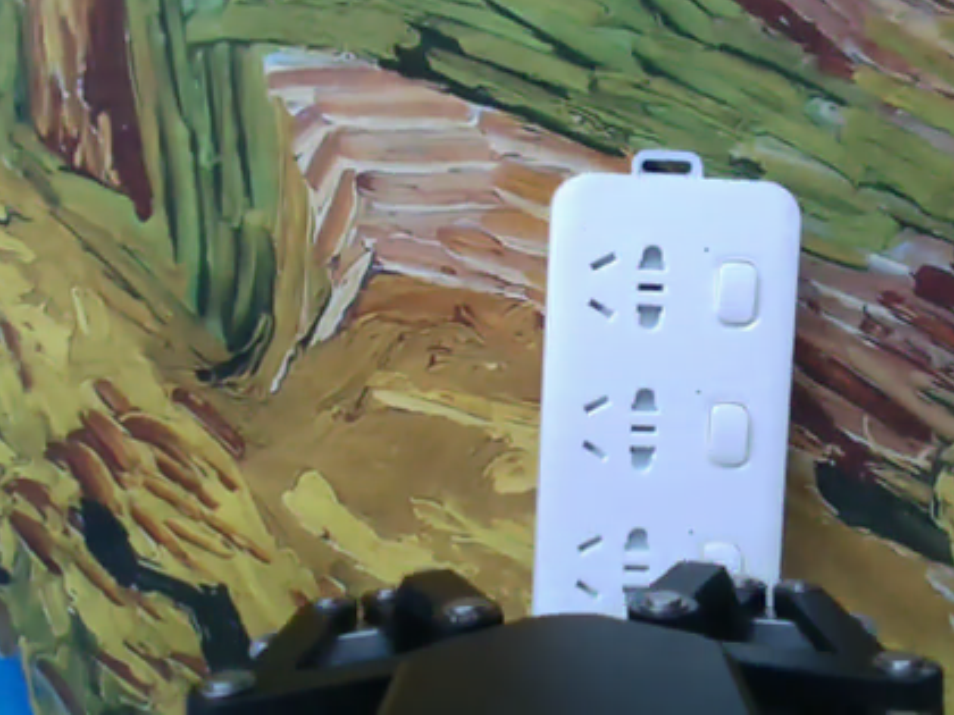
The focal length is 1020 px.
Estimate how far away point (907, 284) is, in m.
0.33
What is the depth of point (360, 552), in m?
0.33
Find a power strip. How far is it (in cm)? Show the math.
Location: (675, 241)
Edges: (545, 380), (790, 392)
Span in pixels = √((790 − 545)² + (392 − 380)²) = 245 px
Real span ≈ 7.2 cm
Distance = focal length × real span / span in pixels = 1020 × 7.2 / 245 = 30.0 cm
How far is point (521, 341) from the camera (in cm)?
32.4
